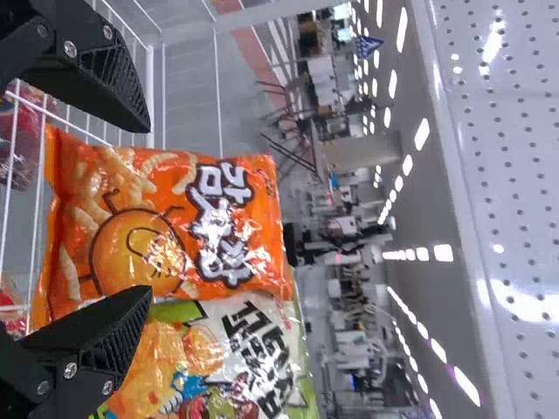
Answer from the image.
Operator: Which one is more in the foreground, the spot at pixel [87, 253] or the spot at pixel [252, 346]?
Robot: Between the spot at pixel [87, 253] and the spot at pixel [252, 346], the one more in the foreground is the spot at pixel [87, 253].
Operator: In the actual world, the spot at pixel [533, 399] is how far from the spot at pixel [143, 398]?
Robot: distance from the spot at pixel [533, 399] to the spot at pixel [143, 398] is roughly 33.0cm
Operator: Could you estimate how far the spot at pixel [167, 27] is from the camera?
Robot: The camera is separated from the spot at pixel [167, 27] by 46.4cm.
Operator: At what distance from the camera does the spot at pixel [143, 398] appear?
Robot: The z-distance from the camera to the spot at pixel [143, 398] is 27.3cm.
